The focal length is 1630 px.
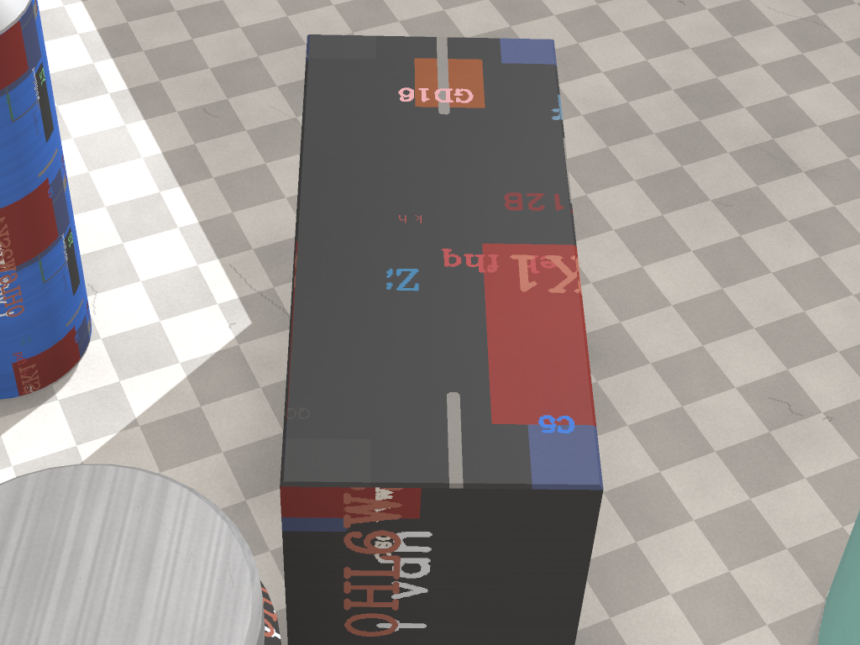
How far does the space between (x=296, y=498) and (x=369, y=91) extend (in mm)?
134

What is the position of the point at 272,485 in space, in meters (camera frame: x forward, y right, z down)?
(0.465, -0.045, 0.047)

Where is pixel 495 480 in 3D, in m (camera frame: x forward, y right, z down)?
(0.349, 0.014, 0.034)

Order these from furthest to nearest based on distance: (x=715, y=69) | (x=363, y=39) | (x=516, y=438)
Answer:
1. (x=715, y=69)
2. (x=363, y=39)
3. (x=516, y=438)

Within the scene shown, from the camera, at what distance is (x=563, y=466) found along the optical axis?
1.157 ft

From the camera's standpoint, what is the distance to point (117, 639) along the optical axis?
0.313m

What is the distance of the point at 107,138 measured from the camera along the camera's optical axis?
56.6 cm

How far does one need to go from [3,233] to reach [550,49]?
157 millimetres

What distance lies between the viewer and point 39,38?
16.28 inches

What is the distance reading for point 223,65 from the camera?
0.596 meters

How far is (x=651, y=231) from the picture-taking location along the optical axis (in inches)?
21.41

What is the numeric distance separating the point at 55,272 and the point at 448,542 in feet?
0.518

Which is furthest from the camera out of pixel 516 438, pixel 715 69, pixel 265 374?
pixel 715 69

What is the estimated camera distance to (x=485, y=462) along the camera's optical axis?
35.3cm

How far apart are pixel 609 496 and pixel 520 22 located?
22.6 cm

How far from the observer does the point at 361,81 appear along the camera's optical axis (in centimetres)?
44.2

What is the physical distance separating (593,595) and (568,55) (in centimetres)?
24.0

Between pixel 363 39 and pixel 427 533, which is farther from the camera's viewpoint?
pixel 363 39

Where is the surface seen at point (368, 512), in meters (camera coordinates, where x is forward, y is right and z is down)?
(0.354, -0.013, 0.041)

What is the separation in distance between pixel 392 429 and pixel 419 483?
0.016 m

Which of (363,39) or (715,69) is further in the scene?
(715,69)

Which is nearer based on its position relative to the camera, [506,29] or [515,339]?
[515,339]

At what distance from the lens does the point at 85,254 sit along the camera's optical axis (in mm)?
527
